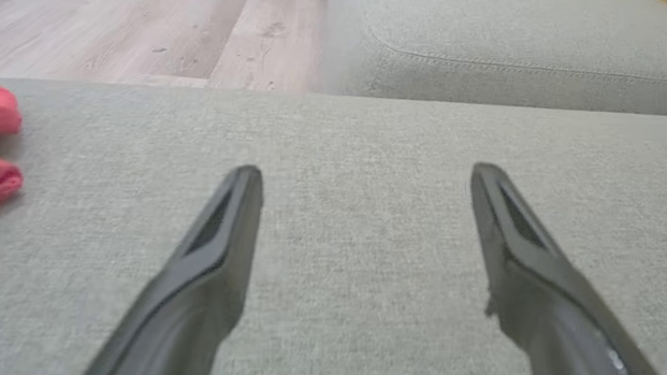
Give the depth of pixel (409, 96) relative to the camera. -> 56.6cm
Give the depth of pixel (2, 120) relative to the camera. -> 25.7cm
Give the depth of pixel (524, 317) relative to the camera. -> 8.0cm
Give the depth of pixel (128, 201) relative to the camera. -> 23.8cm
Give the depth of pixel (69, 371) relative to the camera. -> 16.9cm
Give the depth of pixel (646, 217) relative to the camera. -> 25.1cm
